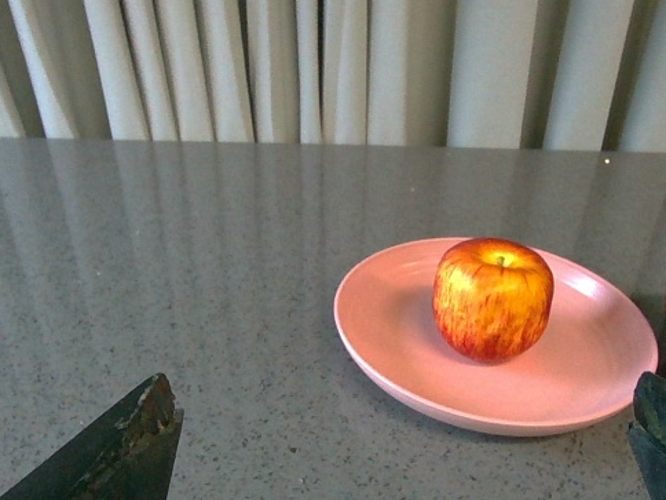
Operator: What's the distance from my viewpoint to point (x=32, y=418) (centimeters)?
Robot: 29.7 cm
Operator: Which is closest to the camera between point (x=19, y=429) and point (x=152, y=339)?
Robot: point (x=19, y=429)
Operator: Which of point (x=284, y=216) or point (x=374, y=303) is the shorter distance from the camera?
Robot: point (x=374, y=303)
